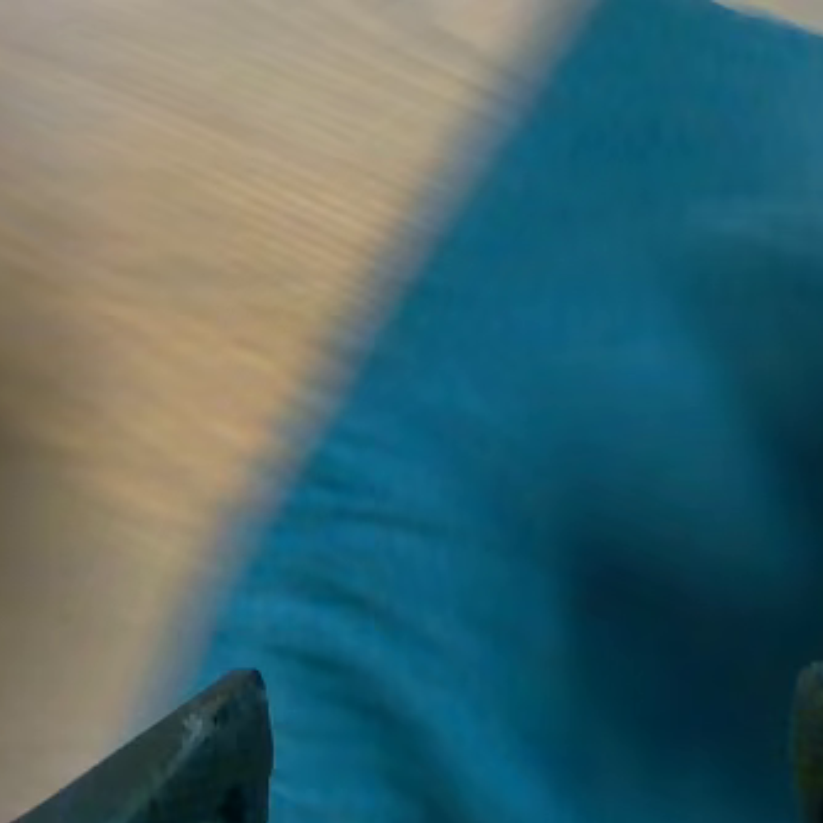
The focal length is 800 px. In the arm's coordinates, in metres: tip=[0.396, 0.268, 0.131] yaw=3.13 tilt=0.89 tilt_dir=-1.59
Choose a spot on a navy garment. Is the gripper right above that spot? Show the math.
Navy garment: at (809, 395)
Spot straight below the gripper: (520, 794)
Offset right in the picture ≈ 0.097 m
Offset up in the picture ≈ 0.125 m
Picture right, in the arm's axes = (cos(yaw), sin(yaw)) = (cos(3.13), sin(3.13)) = (-1.000, 0.012)
Picture up, in the arm's axes = (-sin(yaw), cos(yaw)) = (-0.012, -1.000)
Move = offset right × picture right + offset up × picture up = 0.097 × (-1.000, 0.012) + 0.125 × (-0.012, -1.000) = (-0.099, -0.124) m
New position = tip + move = (0.396, 0.268) + (-0.099, -0.124) = (0.297, 0.144) m
Distance to move = √((-0.099)² + (-0.124)²) = 0.159 m
Lined up (within 0.02 m)? 0.159 ≥ 0.02, so no
